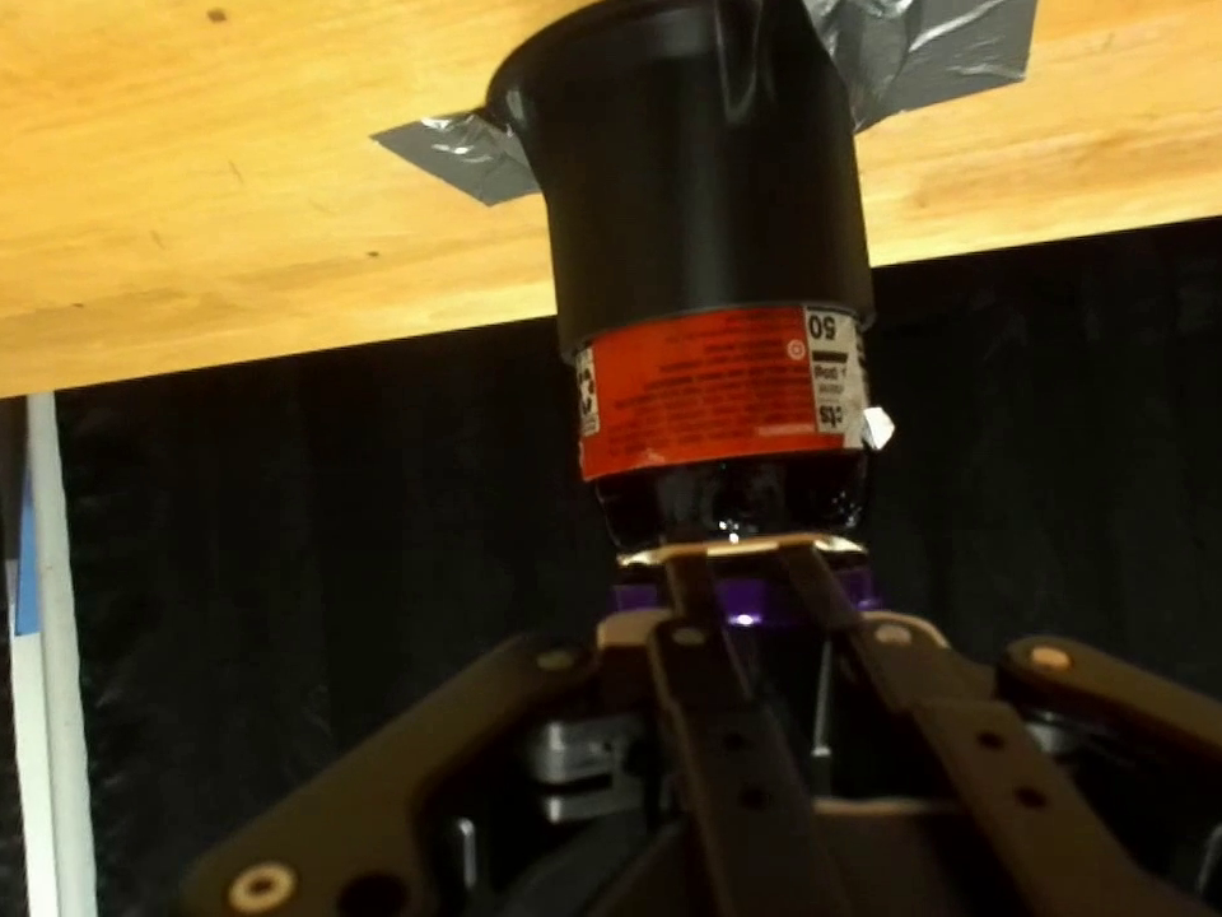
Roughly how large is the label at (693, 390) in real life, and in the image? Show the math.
Actual span ~ 6.8 cm
Opposite edges: (579, 404), (862, 370)
Apparent span = sqrt((862 - 579)**2 + (404 - 370)**2) = 285 px
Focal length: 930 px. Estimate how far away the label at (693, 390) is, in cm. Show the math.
Depth = focal length * actual span / apparent span = 930 * 6.8 / 285 = 22.2 cm
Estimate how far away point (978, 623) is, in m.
0.68
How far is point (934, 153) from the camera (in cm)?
31.7
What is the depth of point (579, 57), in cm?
21.1
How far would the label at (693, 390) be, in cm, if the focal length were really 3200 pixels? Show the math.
Depth = focal length * actual span / apparent span = 3200 * 6.8 / 285 = 76.4 cm
